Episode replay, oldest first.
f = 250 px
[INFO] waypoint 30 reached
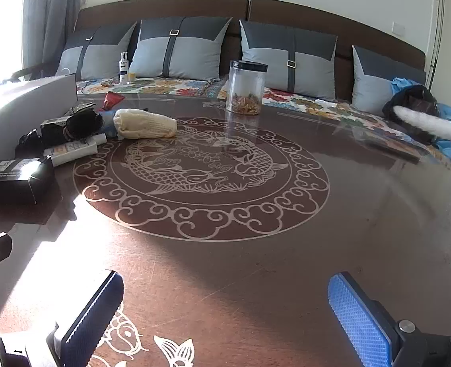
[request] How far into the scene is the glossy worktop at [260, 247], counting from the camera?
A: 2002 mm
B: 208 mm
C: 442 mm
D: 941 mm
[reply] B
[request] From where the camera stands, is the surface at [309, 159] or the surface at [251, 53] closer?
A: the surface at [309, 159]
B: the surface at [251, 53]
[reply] A
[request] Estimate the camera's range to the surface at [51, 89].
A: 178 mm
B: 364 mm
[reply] B
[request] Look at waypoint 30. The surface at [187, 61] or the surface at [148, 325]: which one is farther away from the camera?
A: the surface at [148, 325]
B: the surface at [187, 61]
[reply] B
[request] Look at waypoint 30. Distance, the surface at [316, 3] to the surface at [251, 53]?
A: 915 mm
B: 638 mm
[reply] B
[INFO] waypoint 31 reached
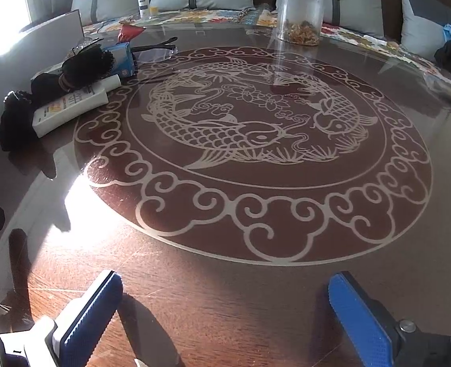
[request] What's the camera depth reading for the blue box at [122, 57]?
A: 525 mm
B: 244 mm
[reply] B
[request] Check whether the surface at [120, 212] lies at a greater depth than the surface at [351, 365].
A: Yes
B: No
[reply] A
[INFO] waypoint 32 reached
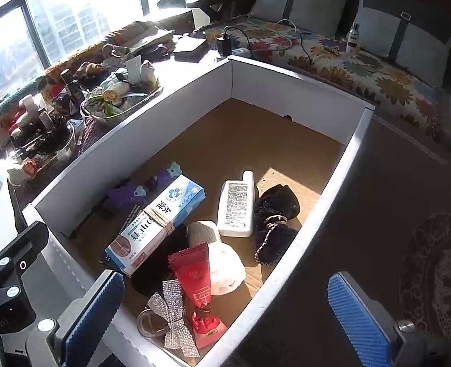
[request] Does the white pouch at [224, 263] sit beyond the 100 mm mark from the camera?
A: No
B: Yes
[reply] B
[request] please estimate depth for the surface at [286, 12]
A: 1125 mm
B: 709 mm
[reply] A
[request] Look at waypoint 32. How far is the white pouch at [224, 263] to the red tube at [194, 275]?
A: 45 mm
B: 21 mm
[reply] A
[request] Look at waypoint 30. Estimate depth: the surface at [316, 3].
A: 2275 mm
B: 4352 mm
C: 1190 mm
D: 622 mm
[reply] C
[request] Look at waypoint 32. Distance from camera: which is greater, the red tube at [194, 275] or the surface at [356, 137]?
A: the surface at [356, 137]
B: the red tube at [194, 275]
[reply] A
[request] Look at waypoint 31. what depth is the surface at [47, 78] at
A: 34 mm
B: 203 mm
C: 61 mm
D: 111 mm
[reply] B
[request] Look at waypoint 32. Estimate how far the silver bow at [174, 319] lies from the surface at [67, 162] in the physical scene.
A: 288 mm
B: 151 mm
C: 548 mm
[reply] C
